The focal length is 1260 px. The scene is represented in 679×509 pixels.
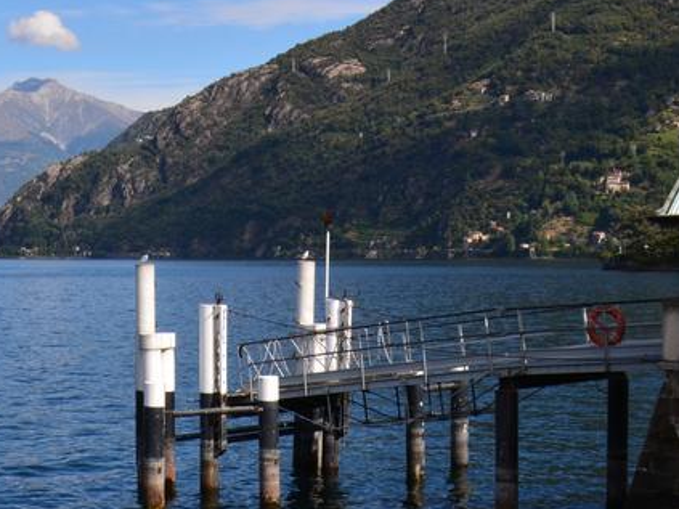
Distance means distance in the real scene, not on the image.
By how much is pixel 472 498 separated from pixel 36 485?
40.9 ft

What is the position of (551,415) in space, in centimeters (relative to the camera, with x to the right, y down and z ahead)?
(798, 615, 4985)

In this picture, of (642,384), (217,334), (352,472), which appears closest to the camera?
(217,334)

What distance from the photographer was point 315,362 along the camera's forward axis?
124 feet

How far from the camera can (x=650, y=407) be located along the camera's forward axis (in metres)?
50.8

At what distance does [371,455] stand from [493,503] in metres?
8.77

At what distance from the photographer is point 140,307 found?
3187 cm

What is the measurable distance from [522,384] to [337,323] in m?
12.1

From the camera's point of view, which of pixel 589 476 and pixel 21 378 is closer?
pixel 589 476

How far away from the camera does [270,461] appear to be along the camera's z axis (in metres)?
31.2

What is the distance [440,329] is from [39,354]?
24898 millimetres

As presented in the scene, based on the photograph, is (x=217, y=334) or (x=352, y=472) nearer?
(x=217, y=334)

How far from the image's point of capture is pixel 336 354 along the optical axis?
33516 millimetres

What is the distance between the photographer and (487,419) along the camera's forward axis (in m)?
51.0

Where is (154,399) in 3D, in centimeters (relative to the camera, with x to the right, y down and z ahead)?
(-445, 350, 3009)

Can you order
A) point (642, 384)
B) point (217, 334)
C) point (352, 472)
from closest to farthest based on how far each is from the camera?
point (217, 334), point (352, 472), point (642, 384)

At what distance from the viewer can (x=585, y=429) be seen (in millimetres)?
46372

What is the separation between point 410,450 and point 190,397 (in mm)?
17286

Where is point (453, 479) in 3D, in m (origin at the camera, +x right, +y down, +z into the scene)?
(3.21, 6.47, 37.07)

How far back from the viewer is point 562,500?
34.3m

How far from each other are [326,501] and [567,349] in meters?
7.52

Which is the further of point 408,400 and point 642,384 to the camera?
point 642,384

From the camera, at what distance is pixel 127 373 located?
6652cm
